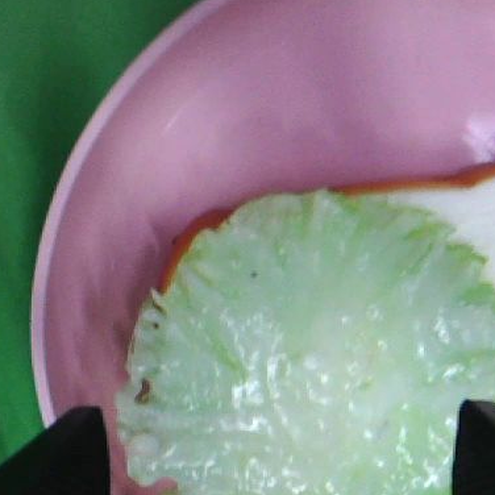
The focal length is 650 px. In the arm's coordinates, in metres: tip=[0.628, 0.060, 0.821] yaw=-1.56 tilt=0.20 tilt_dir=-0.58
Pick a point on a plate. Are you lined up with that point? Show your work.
Plate: pixel (262, 94)
Where the gripper would land: (249, 347)
Error right in the image ≈ 0.005 m
Error up in the image ≈ 0.070 m
Image right, in the arm's axes = (cos(yaw), sin(yaw)) = (cos(-1.56), sin(-1.56)) = (0.011, -1.000)
Image up, in the arm's axes = (-sin(yaw), cos(yaw)) = (1.000, 0.011)
Move = error right · image right + error up · image up = 0.005 · (0.011, -1.000) + 0.070 · (1.000, 0.011) = (0.070, -0.004) m
Target = tip + move = (0.628, 0.060) + (0.070, -0.004) = (0.698, 0.056) m
Length of the move = √(0.070² + (-0.004)²) = 0.070 m
Lined up (within 0.02 m)? 0.070 ≥ 0.02, so no
